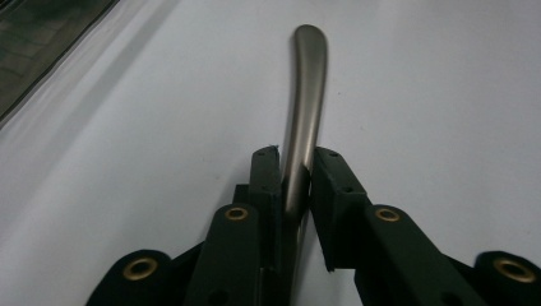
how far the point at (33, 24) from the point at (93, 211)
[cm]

8.4

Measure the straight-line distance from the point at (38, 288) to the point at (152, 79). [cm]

9.5

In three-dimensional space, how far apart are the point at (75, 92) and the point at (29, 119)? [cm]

2.2

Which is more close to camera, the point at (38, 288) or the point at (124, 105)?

point at (38, 288)

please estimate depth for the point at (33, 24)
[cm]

11.6

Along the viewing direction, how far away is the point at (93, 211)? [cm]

10.5

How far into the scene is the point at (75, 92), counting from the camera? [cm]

12.9

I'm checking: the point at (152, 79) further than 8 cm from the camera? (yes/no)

Yes.

